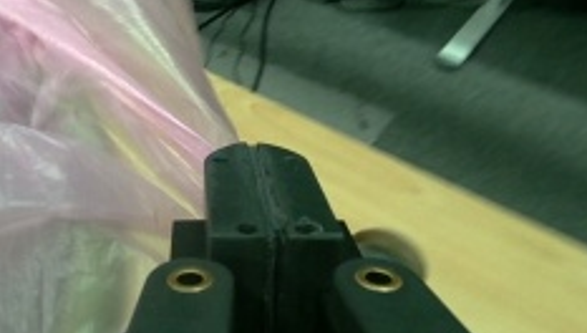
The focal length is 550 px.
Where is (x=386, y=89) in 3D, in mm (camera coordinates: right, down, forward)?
(244, -209, 1534)

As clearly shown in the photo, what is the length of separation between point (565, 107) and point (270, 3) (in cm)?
88.8

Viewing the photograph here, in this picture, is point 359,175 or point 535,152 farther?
point 535,152

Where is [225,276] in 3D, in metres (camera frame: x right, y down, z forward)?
(-0.009, 0.014, 0.071)

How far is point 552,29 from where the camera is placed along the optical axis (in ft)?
6.00

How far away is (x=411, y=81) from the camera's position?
5.146 feet

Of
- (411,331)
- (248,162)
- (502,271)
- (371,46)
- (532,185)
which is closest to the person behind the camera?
(411,331)

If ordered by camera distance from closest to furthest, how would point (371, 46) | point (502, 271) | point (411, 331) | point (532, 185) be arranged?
point (411, 331)
point (502, 271)
point (532, 185)
point (371, 46)

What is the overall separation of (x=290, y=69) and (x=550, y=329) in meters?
1.28

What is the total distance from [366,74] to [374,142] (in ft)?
0.88

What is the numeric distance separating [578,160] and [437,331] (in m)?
1.52

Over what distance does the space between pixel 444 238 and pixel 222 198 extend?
292 mm

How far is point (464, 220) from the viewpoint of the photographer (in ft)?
1.22

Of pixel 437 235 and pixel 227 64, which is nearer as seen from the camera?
pixel 437 235

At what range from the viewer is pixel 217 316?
62 millimetres

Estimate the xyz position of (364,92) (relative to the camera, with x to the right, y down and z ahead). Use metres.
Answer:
(0.182, -0.201, 1.513)

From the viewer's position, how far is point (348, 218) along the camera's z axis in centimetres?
36.1

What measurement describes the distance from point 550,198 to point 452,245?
108.6cm

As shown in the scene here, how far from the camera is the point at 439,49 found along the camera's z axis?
5.538 ft

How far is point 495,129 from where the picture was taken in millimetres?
1472

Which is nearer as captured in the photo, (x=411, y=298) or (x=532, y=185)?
(x=411, y=298)

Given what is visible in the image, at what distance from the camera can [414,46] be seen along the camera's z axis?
168.2 cm

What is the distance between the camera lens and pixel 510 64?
5.488ft
